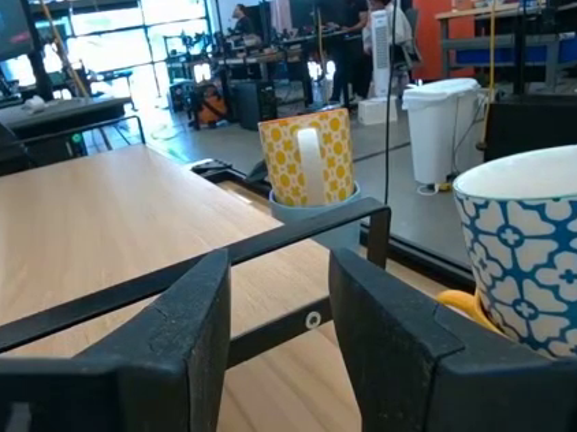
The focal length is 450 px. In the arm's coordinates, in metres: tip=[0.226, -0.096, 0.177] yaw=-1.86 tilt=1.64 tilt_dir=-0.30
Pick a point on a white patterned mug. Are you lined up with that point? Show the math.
White patterned mug: at (572, 208)
Where the gripper would land, going straight down: (307, 418)
Offset right in the image ≈ 0.111 m
Offset up in the image ≈ 0.059 m
Image right, in the arm's axes = (cos(yaw), sin(yaw)) = (cos(-1.86), sin(-1.86)) = (-0.285, -0.958)
Image up, in the arm's axes = (-sin(yaw), cos(yaw)) = (0.958, -0.285)
Move = offset right × image right + offset up × image up = 0.111 × (-0.285, -0.958) + 0.059 × (0.958, -0.285) = (0.025, -0.123) m
New position = tip + move = (0.226, -0.096) + (0.025, -0.123) = (0.251, -0.219) m
Length of the move = √(0.025² + (-0.123)²) = 0.126 m
Lined up (within 0.02 m)? 0.126 ≥ 0.02, so no
